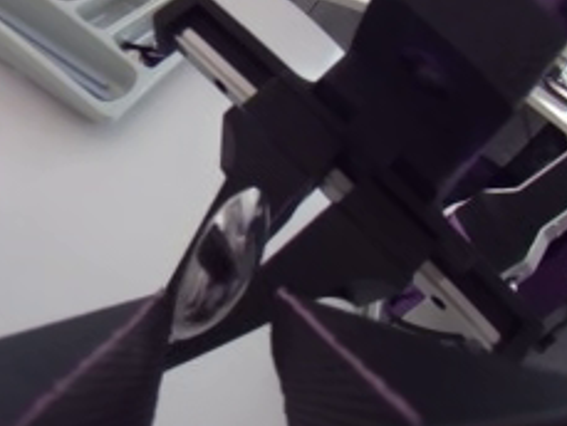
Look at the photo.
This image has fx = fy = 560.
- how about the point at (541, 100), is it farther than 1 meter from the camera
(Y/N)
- Y
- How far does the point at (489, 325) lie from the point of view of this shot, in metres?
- It's 0.164 meters away.
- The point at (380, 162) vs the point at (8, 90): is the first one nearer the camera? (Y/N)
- Y
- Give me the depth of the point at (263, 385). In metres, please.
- Estimated at 0.425 meters.
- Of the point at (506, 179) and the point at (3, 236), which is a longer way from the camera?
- The point at (506, 179) is more distant.
